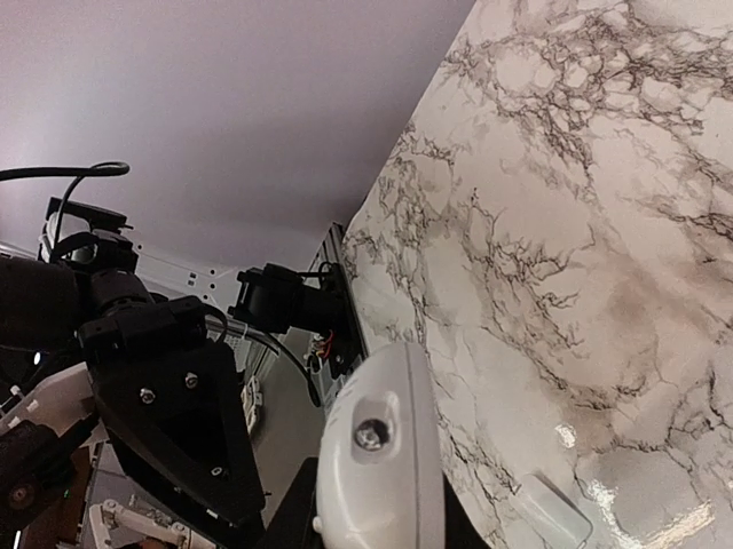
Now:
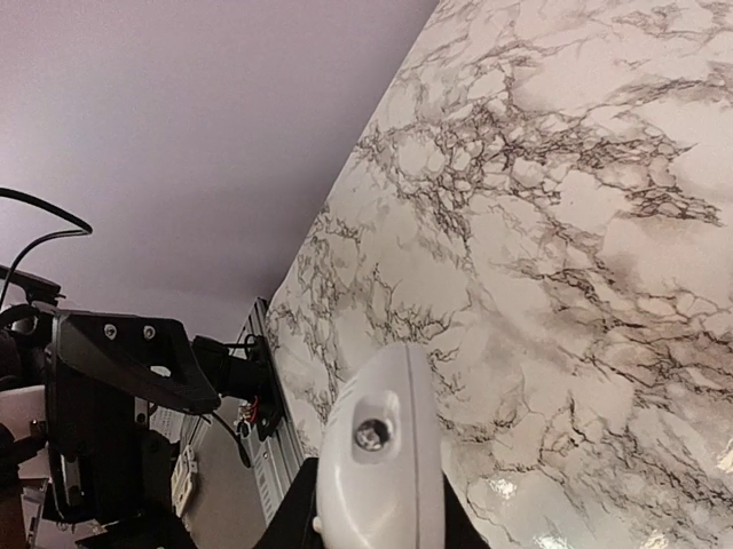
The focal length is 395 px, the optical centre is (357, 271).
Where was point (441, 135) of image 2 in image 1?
[548, 48]
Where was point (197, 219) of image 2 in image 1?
[268, 139]
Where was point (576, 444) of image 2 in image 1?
[712, 427]
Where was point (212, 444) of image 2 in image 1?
[279, 377]
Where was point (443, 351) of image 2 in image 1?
[558, 296]
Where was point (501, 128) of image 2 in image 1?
[623, 43]
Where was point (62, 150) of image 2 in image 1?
[117, 75]
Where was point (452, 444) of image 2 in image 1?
[563, 407]
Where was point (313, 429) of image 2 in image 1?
hidden
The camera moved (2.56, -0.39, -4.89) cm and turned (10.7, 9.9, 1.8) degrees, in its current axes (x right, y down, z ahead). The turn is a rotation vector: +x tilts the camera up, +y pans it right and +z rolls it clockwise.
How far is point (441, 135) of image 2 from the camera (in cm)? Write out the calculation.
In image 1: (548, 48)
Lens distortion: too large to triangulate
Depth ≈ 42.1 cm
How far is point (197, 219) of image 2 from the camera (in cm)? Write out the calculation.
In image 1: (268, 139)
Lens distortion: too large to triangulate
Depth ≈ 66.1 cm
